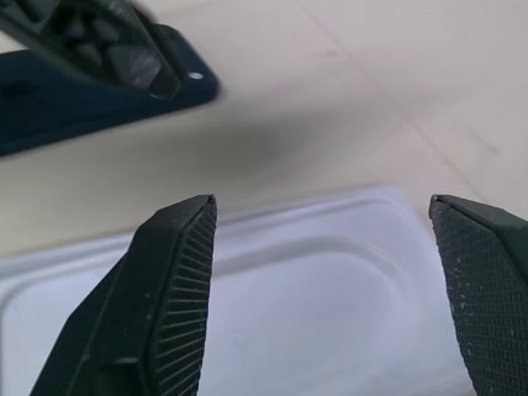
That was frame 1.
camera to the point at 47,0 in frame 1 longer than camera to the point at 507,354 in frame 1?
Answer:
yep
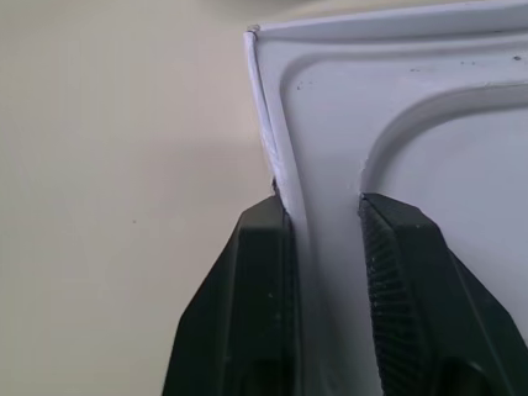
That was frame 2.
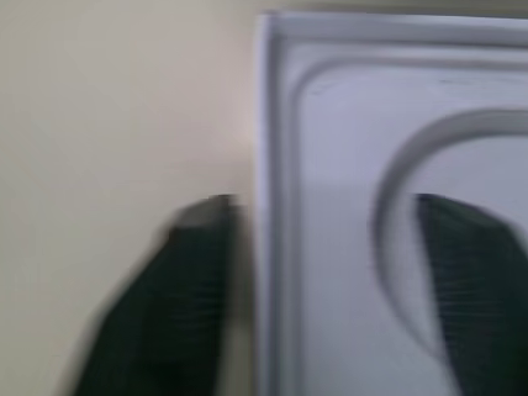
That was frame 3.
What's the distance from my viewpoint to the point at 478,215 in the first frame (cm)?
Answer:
8.1 cm
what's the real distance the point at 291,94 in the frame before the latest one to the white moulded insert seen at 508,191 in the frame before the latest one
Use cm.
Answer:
5.4 cm
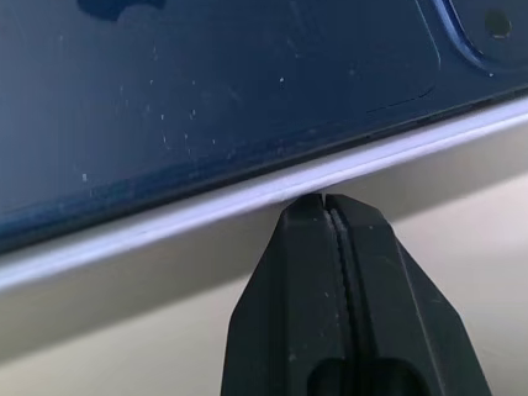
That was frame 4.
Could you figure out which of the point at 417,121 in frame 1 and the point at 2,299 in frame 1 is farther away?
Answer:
the point at 417,121 in frame 1
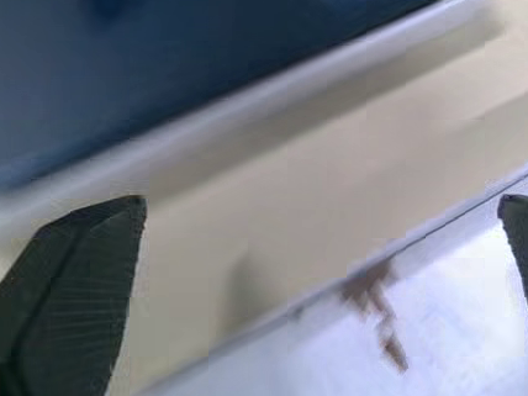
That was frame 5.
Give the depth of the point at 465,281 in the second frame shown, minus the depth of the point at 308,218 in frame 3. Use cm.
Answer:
-3.8 cm
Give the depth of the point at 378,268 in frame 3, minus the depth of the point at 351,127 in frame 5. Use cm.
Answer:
-6.2 cm
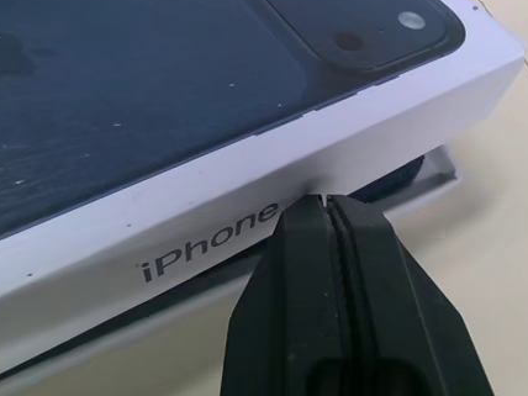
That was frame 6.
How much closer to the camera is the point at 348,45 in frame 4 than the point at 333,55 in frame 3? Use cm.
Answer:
2.4 cm
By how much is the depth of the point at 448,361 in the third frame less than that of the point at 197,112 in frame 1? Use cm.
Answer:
21.2 cm
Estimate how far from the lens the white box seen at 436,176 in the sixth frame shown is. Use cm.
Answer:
16.3 cm
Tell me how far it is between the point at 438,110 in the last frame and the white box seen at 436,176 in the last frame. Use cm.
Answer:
5.9 cm
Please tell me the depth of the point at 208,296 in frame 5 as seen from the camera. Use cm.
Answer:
14.7 cm
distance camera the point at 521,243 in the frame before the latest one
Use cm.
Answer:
9.4 cm
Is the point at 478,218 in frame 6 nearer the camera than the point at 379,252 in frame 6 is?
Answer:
nope
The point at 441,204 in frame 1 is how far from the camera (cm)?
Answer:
9.8 cm
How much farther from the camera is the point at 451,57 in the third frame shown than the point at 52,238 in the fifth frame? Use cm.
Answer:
4.3 cm
